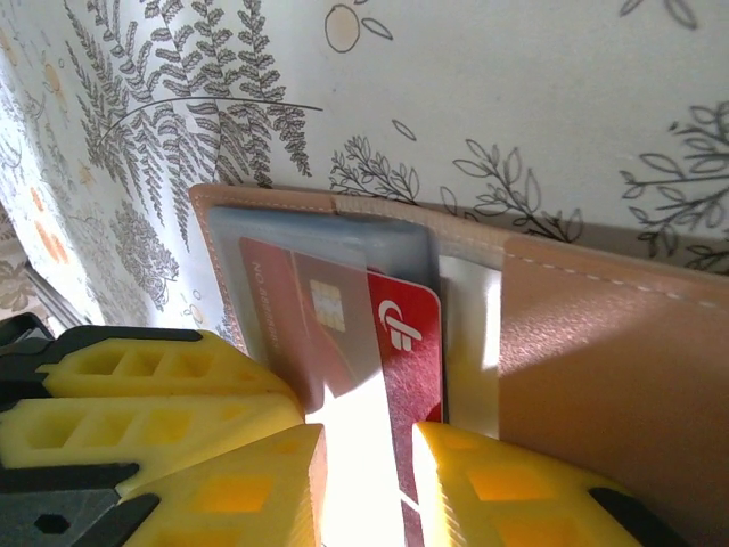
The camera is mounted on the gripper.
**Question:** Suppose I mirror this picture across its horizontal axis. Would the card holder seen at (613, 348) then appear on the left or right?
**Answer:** Right.

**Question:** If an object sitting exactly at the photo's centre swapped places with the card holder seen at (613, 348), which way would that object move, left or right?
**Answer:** Right.

